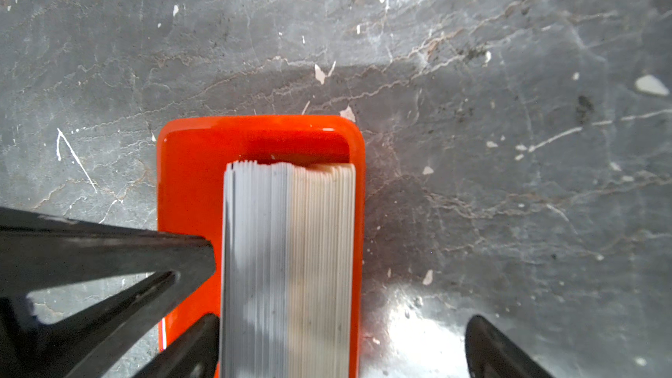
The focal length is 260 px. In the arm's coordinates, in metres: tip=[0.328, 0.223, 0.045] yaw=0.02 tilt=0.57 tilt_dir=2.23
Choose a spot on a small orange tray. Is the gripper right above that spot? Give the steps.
Small orange tray: pixel (199, 143)
Where the gripper would land: (341, 326)
Error right in the picture ≈ -0.070 m
Error up in the picture ≈ 0.066 m
Picture right, in the arm's axes = (cos(yaw), sin(yaw)) = (cos(0.02), sin(0.02)) = (1.000, 0.020)
Picture up, in the arm's axes = (-sin(yaw), cos(yaw)) = (-0.020, 1.000)
Move = error right × picture right + error up × picture up = -0.070 × (1.000, 0.020) + 0.066 × (-0.020, 1.000) = (-0.071, 0.065) m
New position = tip + move = (0.328, 0.223) + (-0.071, 0.065) = (0.257, 0.288) m
Distance to move = √((-0.071)² + 0.065²) = 0.096 m
Lined up (within 0.02 m)? 0.096 ≥ 0.02, so no
